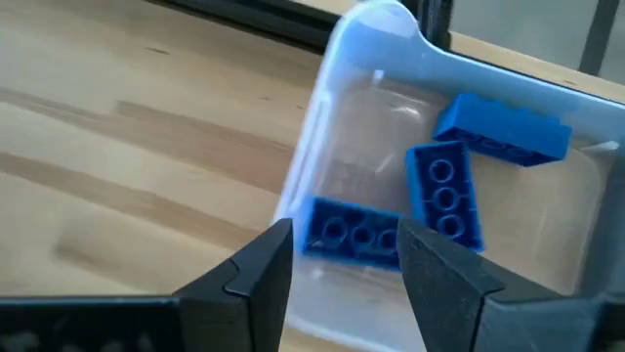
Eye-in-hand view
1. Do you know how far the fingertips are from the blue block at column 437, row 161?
Close to 9.6 centimeters.
